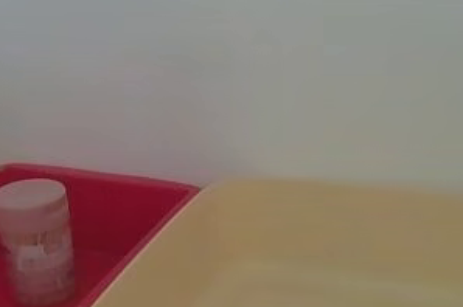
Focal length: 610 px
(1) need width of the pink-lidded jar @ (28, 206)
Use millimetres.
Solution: 44 mm
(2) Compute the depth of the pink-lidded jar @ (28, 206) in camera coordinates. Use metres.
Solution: 0.402 m
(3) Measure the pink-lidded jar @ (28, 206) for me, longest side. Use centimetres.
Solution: 8.9 cm
